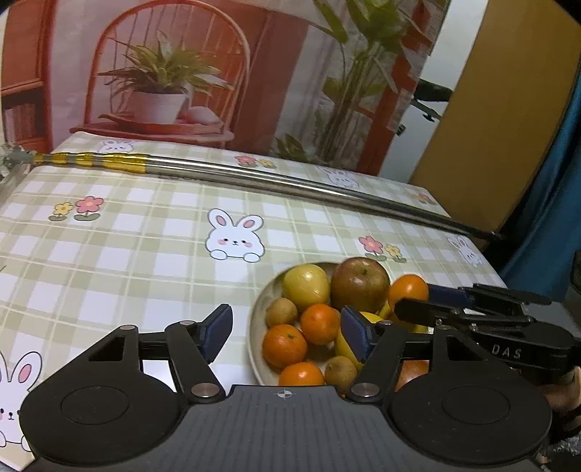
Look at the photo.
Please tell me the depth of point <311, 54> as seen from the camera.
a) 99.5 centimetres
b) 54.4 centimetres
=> b) 54.4 centimetres
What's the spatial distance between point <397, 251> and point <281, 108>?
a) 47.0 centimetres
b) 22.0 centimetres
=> a) 47.0 centimetres
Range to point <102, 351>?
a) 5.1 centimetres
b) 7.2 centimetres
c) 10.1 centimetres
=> b) 7.2 centimetres
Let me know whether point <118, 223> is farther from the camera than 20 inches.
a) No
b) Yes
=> a) No
